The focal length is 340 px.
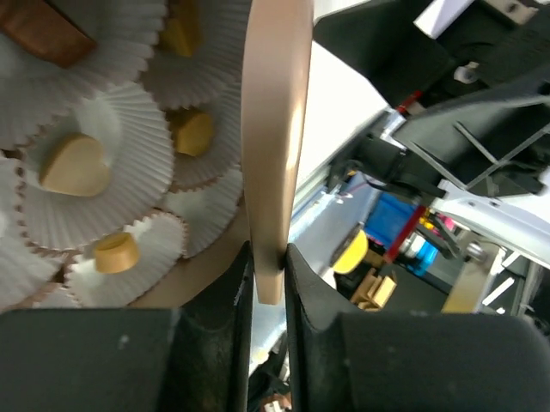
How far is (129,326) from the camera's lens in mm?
33

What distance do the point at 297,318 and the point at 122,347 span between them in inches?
1.67

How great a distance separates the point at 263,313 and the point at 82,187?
19.72 inches

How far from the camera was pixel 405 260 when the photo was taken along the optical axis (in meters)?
4.675

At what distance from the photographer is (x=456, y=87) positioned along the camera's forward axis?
0.232 m

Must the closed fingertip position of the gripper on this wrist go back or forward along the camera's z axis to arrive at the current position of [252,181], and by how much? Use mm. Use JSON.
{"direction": "back", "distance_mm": 64}

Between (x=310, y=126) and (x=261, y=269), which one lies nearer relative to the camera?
(x=261, y=269)

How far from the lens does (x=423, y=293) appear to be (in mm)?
4311

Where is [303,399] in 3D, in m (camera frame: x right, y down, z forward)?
(0.006, 0.040, 0.069)

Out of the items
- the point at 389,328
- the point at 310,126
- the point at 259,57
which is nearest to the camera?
the point at 389,328

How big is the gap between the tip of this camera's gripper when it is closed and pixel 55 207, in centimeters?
10.1

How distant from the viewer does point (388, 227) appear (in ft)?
3.468

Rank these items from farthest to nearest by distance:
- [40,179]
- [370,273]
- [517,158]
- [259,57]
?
[370,273], [517,158], [40,179], [259,57]

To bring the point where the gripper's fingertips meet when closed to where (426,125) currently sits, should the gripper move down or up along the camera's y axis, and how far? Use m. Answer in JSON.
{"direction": "up", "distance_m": 0.059}

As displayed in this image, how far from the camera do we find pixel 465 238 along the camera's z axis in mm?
1118

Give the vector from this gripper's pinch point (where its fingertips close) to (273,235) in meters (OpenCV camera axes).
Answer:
(0.003, -0.009, -0.040)

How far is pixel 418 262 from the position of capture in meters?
4.610

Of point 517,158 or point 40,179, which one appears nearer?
point 40,179

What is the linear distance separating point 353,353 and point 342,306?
1.82 inches

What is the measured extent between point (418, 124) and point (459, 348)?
0.497ft

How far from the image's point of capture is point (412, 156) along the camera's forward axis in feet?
1.624

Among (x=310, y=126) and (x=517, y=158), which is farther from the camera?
(x=310, y=126)

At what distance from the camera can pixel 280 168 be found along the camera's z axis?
0.082 meters

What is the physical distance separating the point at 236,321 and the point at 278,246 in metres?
0.049

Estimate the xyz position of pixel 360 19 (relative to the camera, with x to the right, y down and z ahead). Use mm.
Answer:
(55, -123, 218)

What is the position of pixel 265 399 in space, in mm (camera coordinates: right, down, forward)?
(-34, 649, 1132)

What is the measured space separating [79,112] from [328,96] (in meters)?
0.276
